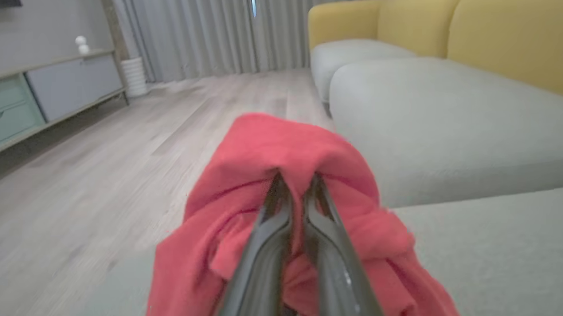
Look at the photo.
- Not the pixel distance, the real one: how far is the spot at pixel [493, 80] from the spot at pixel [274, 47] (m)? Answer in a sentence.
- I get 2.81 m.
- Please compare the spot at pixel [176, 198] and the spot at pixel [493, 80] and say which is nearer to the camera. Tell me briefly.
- Going with the spot at pixel [493, 80].
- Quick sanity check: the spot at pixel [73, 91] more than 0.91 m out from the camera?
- Yes.
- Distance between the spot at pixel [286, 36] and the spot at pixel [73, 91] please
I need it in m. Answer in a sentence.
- The distance is about 2.22 m.
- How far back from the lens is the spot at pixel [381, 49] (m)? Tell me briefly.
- 1.72 m from the camera.
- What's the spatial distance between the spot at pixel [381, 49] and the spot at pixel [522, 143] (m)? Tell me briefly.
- 1.40 m or so.
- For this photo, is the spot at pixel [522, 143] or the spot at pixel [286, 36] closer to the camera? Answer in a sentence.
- Pretty sure it's the spot at pixel [522, 143].
